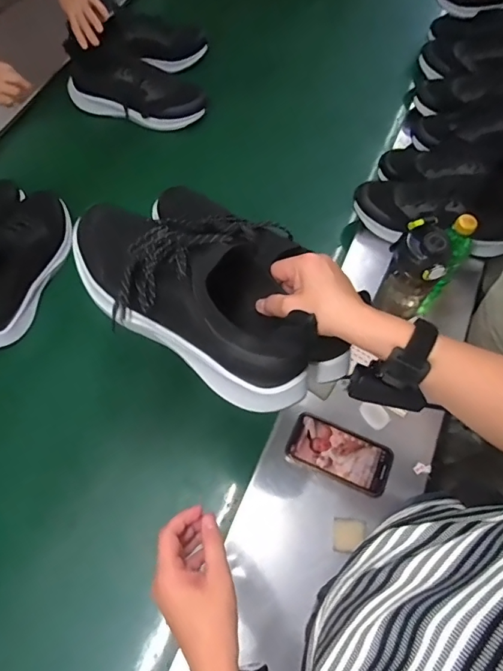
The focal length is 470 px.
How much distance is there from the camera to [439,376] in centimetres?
40.5

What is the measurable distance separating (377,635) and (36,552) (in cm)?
64.3

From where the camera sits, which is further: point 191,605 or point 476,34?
point 476,34

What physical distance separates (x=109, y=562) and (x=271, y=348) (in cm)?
54.7

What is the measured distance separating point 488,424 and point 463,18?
1.115 metres

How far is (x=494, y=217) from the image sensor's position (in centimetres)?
83.3

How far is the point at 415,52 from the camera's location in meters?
1.139

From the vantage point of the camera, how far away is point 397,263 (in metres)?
0.696

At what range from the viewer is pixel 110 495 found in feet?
2.531

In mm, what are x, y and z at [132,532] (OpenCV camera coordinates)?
(-195, 323, 766)

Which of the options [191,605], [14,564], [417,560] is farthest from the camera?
[14,564]

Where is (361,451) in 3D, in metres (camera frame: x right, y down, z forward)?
(0.166, 0.174, 0.703)

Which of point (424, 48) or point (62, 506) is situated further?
point (424, 48)

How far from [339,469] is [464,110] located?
771 millimetres

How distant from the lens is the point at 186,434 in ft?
2.582

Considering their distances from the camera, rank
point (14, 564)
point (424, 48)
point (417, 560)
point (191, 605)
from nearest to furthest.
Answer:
1. point (417, 560)
2. point (191, 605)
3. point (14, 564)
4. point (424, 48)

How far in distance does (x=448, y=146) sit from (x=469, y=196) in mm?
121

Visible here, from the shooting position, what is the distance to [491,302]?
78.3cm

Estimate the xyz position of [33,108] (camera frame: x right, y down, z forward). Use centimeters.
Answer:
(-49.3, -51.4, 105.6)

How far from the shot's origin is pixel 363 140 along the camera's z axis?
47.69 inches

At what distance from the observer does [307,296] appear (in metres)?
0.433

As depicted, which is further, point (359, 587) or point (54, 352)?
point (54, 352)

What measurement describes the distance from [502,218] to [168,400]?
0.666m
